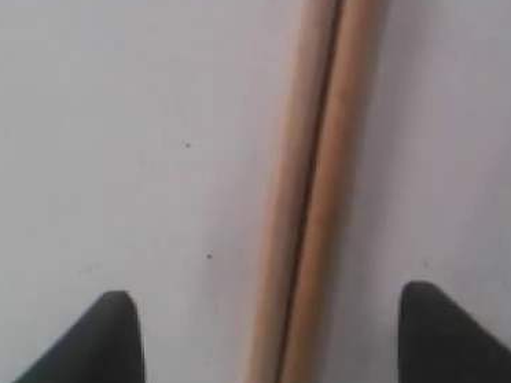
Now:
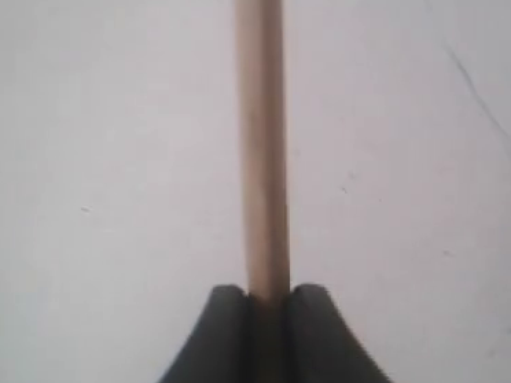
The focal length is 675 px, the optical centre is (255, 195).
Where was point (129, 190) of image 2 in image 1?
out of view
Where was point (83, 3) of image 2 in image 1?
out of view
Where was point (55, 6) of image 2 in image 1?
out of view
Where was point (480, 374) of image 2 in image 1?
out of view
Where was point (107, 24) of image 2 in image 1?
out of view
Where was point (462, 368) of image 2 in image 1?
out of view
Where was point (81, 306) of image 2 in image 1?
out of view
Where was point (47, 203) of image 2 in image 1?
out of view
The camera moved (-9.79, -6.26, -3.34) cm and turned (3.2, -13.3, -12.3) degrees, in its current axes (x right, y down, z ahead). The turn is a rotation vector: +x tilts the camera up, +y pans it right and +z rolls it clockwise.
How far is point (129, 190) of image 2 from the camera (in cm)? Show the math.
Same point in image 1: out of view, so can't triangulate
Estimated depth ≈ 23.5 cm
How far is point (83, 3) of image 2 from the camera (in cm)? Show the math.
Same point in image 1: out of view, so can't triangulate
Estimated depth ≈ 23.3 cm
